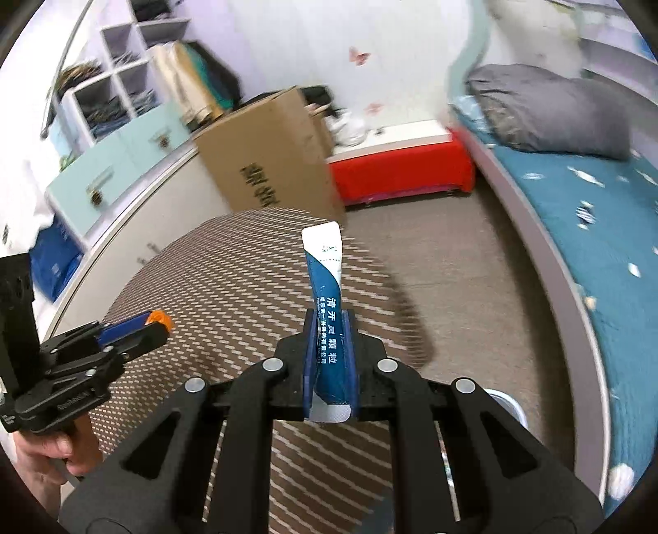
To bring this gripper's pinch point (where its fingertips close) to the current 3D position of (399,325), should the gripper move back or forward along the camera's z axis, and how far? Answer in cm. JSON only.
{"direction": "forward", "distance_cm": 6.2}

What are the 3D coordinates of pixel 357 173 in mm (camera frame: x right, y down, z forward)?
(145, -429, 1319)

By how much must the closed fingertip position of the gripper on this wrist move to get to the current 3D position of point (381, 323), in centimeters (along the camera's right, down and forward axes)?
(4.0, 2.0, 6.7)

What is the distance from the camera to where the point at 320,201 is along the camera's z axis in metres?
1.105

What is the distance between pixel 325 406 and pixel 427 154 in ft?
4.337

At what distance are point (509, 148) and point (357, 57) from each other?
3.188 feet

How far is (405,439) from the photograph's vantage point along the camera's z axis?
47 mm

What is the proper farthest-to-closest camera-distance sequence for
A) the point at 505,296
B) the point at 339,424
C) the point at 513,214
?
1. the point at 505,296
2. the point at 513,214
3. the point at 339,424

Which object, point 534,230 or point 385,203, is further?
point 385,203

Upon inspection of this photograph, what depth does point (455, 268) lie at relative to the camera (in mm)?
1016

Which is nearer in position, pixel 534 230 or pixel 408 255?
pixel 534 230

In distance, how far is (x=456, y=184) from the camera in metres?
1.261

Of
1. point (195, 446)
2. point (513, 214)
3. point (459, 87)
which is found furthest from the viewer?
point (459, 87)

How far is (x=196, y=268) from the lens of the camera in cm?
34.8

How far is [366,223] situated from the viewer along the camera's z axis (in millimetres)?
1418

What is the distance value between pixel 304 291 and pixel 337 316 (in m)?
0.137

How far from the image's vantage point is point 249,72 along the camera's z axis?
3.932 ft

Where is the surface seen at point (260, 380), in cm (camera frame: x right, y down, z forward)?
(-2.2, 3.9, 6.9)

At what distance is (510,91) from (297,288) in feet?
3.900

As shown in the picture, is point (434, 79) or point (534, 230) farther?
point (434, 79)

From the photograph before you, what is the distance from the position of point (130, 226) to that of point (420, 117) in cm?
160.1

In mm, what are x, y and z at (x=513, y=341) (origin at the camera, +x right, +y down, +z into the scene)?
(654, 317, 699)

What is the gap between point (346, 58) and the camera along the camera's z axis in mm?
1149

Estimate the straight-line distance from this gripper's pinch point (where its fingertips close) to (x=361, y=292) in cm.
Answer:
9.9

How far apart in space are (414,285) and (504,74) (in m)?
1.219

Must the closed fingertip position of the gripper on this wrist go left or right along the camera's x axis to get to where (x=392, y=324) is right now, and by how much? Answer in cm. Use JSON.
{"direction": "right", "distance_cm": 4.8}

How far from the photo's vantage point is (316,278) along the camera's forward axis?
0.414 feet
